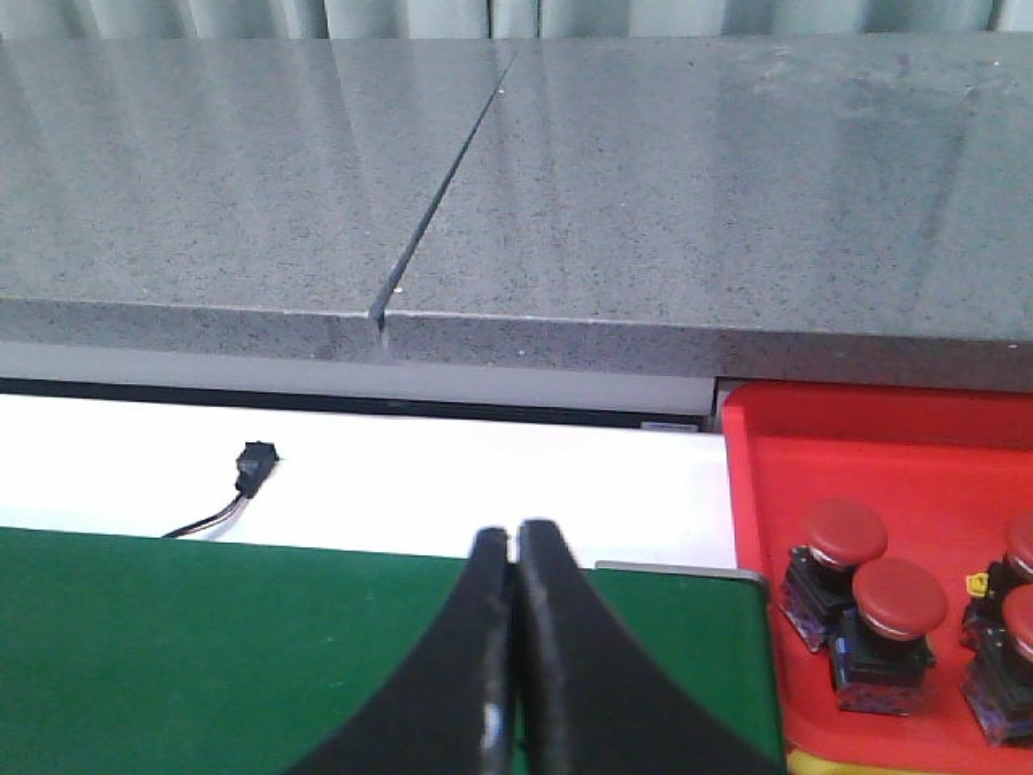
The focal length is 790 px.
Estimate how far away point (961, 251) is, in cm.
54.8
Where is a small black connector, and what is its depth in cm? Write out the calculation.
Location: (255, 460)
Endpoints: (239, 490), (267, 442)
Size in the image = sqrt((267 - 239)**2 + (490 - 442)**2) = 56 px
Physical size ~ 3.7 cm
Depth = focal length * physical size / size in the image = 790 * 3.7 / 56 = 52.2 cm
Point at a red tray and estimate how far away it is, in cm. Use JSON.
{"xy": [938, 459], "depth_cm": 51.3}
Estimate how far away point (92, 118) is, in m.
0.847
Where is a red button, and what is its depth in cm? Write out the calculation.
Location: (901, 601)
Endpoints: (859, 611), (940, 584)
Size in the image = sqrt((940 - 859)**2 + (611 - 584)**2) = 85 px
Physical size ~ 3.9 cm
Depth = focal length * physical size / size in the image = 790 * 3.9 / 85 = 36.2 cm
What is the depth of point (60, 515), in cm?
52.2
